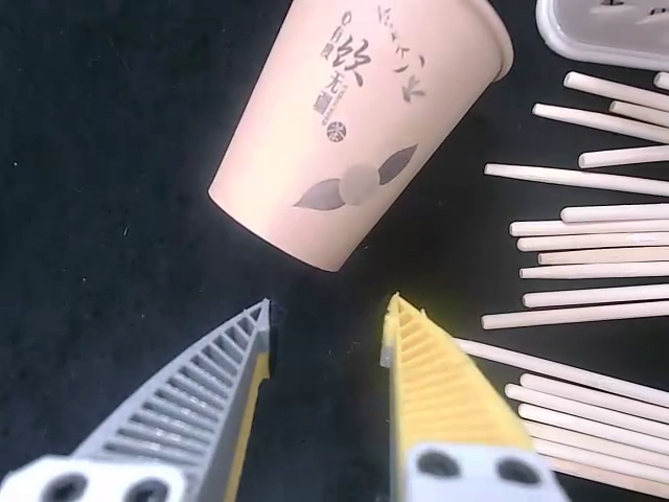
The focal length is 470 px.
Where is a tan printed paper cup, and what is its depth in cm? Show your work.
Location: (355, 126)
Opposite edges: (276, 39), (423, 164)
Size in pixels = √((423 - 276)² + (164 - 39)²) = 193 px
True size ≈ 5.9 cm
Distance from the camera = focal length · true size / size in pixels = 470 · 5.9 / 193 = 14.4 cm
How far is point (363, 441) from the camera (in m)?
0.19
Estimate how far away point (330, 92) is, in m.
0.13
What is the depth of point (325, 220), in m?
0.14
